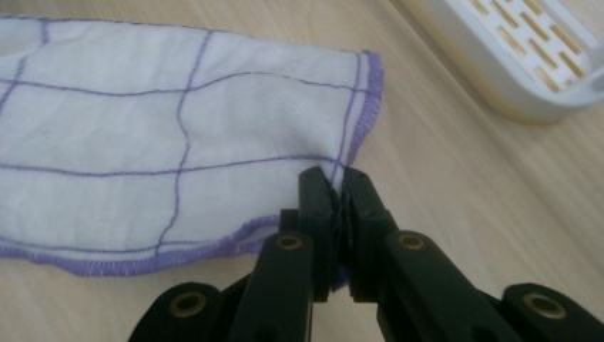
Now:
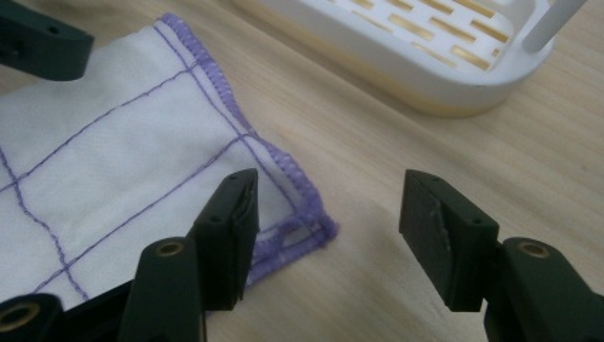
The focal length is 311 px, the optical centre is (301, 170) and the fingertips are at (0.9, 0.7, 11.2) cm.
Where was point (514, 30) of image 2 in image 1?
[591, 70]
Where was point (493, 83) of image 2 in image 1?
[558, 104]
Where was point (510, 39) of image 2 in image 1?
[584, 75]
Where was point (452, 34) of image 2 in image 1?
[540, 57]
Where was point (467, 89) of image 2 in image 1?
[537, 102]
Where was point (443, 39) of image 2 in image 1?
[532, 58]
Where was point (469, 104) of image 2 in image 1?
[532, 114]
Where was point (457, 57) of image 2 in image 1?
[537, 76]
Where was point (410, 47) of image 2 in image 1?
[506, 56]
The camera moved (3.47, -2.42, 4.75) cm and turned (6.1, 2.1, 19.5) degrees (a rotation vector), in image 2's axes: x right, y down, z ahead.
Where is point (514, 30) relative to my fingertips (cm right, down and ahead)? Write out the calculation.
In image 1: (591, 70)
Lens distortion: small
Corrected for the turn = (591, 70) rotated by (-6.1, -2.1, -19.5) degrees = (519, 25)
Disparity in x = 519 − 514 = 5 px, too small to triangulate
Depth by eye ≈ 13.3 cm
Right of the camera = (x − centre x) × depth ÷ focal length = (514 − 301) × 13.3 ÷ 311 = 9.1 cm
Down from the camera = (y − centre y) × depth ÷ focal length = (30 − 170) × 13.3 ÷ 311 = -6.0 cm
Offset = (right, down, depth) − fingertips = (9.1, -6.0, 13.3) − (0.9, 0.7, 11.2) = (8.2, -6.7, 2.1) cm
Would the fingertips close on that exact spot? no
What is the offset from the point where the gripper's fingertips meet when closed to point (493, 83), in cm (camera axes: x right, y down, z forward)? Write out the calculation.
In image 1: (558, 104)
Lens distortion: small, but the parallax is too slight for a reliable depth
Depth by eye ≈ 11.2 cm
Right of the camera = (x − centre x) × depth ÷ focal length = (493 − 301) × 11.2 ÷ 311 = 6.9 cm
Down from the camera = (y − centre y) × depth ÷ focal length = (83 − 170) × 11.2 ÷ 311 = -3.1 cm
Offset = (right, down, depth) − fingertips = (6.9, -3.1, 11.2) − (0.9, 0.7, 11.2) = (6.0, -3.8, 0.0) cm
Would the fingertips close on that exact spot? no
